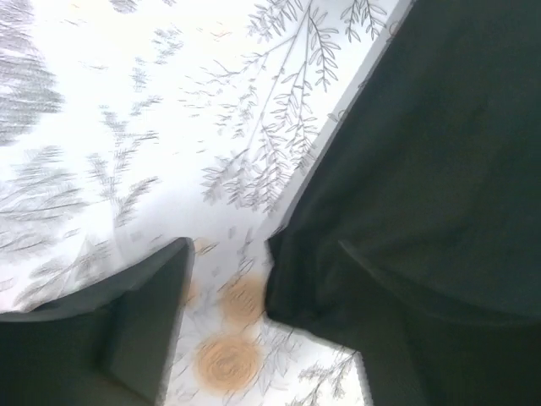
From the camera, how far is the spot at (26, 55), in centimeters? Just the number.
16.5
Can you tell how far the spot at (422, 387) is from the camera, in centimeters? Just the number.
6.7
Quick sanity check: the spot at (213, 51) more than 30 cm out from the camera?
no
